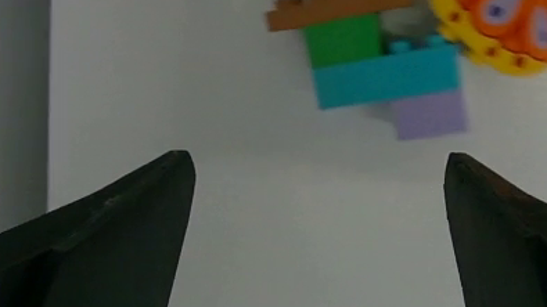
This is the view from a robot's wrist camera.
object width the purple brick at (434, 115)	1.8cm.
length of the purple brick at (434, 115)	3.0cm.
